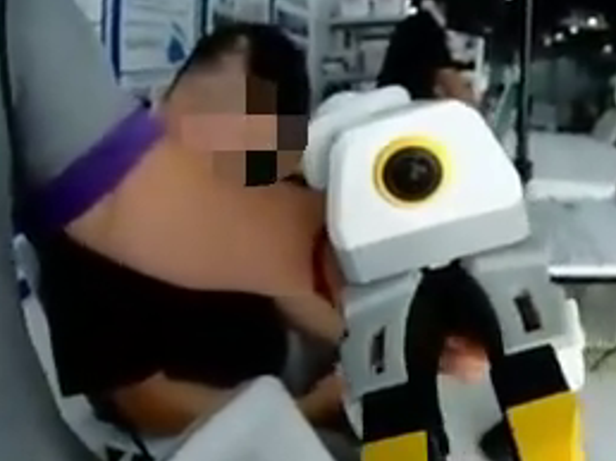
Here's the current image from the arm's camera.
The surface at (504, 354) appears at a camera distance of 14.8 cm.
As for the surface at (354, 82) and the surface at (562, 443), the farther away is the surface at (354, 82).
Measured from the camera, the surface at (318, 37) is 395.9 cm away.
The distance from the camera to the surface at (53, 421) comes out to 25.9 cm.
